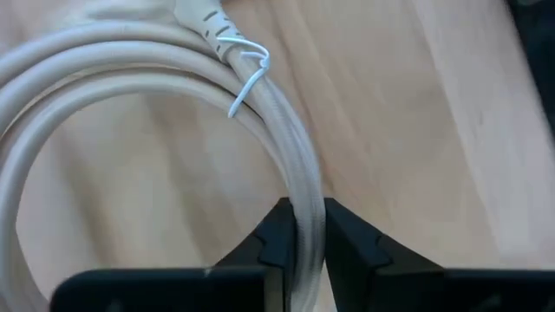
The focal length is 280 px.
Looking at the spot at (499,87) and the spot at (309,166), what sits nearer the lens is the spot at (309,166).
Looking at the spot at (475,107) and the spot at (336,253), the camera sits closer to the spot at (336,253).
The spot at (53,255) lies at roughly 13.1 cm from the camera.
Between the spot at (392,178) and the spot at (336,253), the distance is 6.9 cm.
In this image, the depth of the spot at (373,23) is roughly 13.5 cm.
